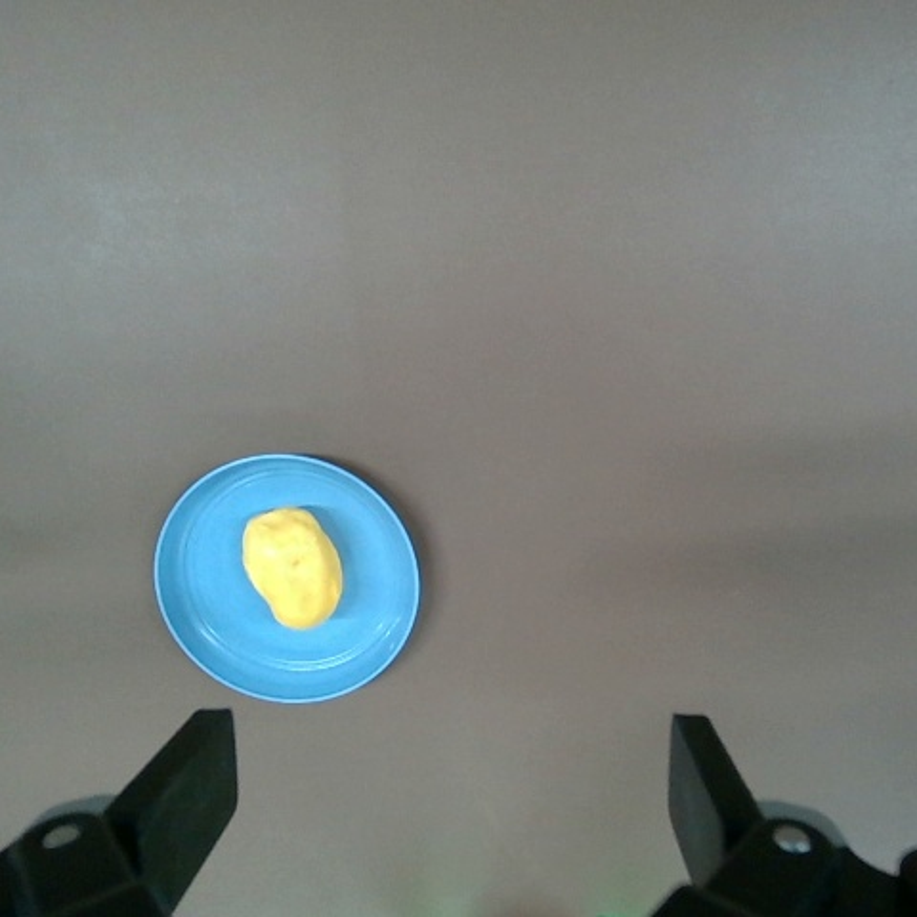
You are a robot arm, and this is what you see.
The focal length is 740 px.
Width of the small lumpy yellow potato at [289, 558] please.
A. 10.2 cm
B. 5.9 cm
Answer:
B
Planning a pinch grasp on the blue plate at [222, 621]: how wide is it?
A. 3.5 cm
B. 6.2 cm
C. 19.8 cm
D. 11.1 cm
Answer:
C
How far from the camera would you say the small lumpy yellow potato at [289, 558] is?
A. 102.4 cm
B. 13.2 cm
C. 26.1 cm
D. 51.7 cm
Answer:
D
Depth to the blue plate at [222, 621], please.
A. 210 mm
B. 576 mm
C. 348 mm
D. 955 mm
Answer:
B
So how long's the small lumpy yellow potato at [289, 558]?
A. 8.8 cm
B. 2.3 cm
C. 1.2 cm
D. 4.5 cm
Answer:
A
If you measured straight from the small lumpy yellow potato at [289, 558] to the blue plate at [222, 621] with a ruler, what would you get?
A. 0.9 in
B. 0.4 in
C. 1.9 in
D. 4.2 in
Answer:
D
